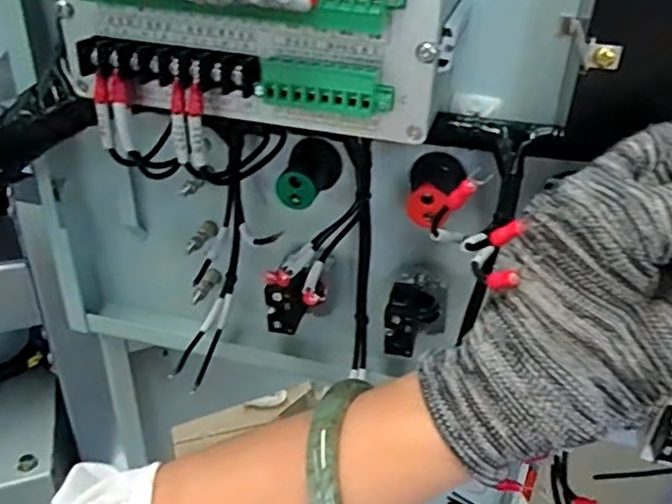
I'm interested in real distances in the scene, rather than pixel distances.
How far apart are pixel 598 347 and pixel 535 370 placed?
2.1 centimetres

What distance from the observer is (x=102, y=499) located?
257mm

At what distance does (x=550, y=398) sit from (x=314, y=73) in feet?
0.447

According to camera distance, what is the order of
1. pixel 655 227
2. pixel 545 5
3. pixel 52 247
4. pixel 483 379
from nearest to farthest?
pixel 655 227 → pixel 483 379 → pixel 545 5 → pixel 52 247

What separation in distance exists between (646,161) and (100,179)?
0.292 meters

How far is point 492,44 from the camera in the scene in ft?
0.923

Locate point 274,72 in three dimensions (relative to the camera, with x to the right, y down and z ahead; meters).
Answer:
(-0.022, -0.064, 0.223)

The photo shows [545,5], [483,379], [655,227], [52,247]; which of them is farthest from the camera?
[52,247]

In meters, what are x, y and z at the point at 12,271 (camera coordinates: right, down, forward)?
(-0.212, 0.013, 0.422)

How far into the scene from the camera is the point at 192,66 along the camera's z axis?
23.3 centimetres

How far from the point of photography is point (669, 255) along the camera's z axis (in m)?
0.183

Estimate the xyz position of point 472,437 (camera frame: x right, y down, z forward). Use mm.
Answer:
(46, 62, 211)

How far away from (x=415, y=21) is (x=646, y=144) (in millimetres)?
88

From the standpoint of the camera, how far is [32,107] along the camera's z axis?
296 millimetres

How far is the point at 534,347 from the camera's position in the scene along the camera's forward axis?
0.197 m

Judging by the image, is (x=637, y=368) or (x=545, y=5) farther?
(x=545, y=5)

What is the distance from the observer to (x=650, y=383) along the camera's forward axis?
0.620 ft

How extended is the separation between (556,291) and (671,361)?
4.0 centimetres

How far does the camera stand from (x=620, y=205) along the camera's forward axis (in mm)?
186

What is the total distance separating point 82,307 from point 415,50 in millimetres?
274

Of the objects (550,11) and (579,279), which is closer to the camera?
(579,279)

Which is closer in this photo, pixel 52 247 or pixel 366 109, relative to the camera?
pixel 366 109

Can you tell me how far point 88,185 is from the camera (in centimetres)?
37.2
